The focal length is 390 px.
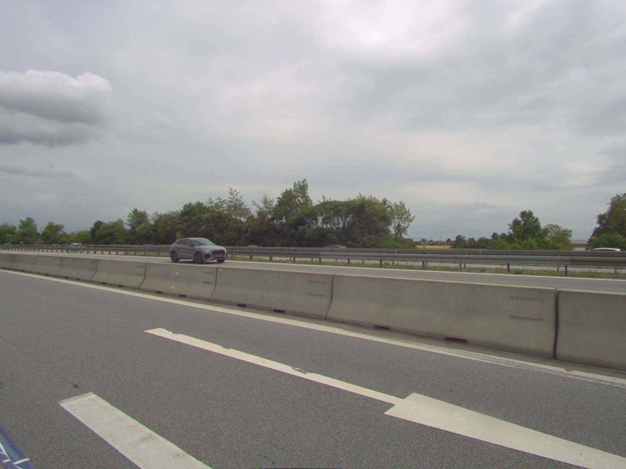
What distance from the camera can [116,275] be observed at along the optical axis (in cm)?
1266

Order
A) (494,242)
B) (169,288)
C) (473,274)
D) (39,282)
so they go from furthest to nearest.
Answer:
(494,242)
(473,274)
(39,282)
(169,288)

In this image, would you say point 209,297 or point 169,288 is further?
point 169,288

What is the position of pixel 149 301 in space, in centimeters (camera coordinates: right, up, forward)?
(-414, -164, 973)

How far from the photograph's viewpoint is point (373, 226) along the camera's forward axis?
5277cm

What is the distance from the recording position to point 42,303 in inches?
356

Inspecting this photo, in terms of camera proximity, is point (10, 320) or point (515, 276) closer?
point (10, 320)

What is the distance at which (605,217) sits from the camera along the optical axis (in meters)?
60.2

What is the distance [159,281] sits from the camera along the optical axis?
1097 centimetres

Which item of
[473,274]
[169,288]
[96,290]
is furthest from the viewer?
[473,274]

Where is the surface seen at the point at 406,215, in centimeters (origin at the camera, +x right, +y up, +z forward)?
(1400, 281, 5896)

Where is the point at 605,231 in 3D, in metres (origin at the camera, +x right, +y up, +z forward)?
(43.71, 0.48, 60.02)

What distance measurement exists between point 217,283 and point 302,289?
269cm

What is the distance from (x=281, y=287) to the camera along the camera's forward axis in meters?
7.96

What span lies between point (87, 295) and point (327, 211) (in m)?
47.3

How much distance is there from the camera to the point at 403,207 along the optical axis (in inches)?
2288

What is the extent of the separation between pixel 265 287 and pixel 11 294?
789cm

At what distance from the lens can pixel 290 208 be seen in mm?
62676

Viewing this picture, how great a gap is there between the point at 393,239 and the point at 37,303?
5048 centimetres

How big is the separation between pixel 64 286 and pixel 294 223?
1885 inches

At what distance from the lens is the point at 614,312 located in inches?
182

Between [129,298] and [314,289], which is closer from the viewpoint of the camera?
[314,289]

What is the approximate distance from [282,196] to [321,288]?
57.0 metres
